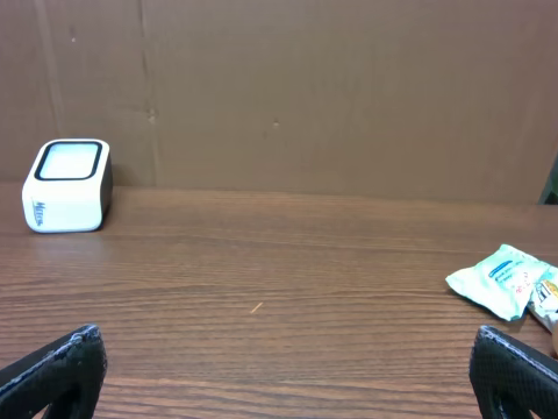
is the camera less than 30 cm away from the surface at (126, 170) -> no
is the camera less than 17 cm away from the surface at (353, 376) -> no
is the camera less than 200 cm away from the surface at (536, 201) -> yes
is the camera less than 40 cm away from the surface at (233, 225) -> no
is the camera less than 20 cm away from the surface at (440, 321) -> no
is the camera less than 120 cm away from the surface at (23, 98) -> yes
